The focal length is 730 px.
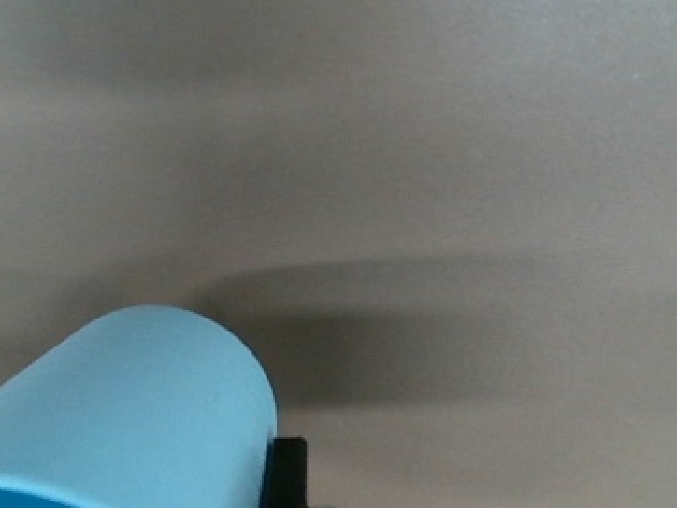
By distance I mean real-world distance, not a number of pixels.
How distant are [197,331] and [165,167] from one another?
48mm

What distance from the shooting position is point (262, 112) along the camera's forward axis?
18.2cm

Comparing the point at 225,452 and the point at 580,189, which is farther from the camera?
the point at 580,189

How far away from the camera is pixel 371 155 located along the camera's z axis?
186mm

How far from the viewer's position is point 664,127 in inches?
7.11

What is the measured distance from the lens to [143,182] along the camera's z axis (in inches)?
7.48

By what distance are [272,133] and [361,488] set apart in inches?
4.43

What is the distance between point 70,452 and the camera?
0.111m

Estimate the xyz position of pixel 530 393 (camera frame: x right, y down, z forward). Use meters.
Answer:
(0.054, 0.039, 0.210)

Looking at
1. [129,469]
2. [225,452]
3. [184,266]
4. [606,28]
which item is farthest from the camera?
[184,266]

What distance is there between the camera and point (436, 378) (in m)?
0.209

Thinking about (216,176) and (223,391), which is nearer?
(223,391)

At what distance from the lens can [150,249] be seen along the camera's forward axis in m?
0.197

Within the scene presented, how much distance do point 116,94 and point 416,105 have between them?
76 mm

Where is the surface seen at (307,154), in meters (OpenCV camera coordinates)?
(-0.008, -0.026, 0.186)

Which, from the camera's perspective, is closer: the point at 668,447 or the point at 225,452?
the point at 225,452

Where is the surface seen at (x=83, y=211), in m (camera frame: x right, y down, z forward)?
(-0.069, -0.011, 0.194)

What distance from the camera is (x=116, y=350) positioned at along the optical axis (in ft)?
0.482

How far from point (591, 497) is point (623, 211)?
91mm

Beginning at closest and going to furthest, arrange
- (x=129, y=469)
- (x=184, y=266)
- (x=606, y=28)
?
(x=129, y=469) < (x=606, y=28) < (x=184, y=266)

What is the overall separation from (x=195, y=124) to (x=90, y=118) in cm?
2.8

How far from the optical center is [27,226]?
19.6 cm
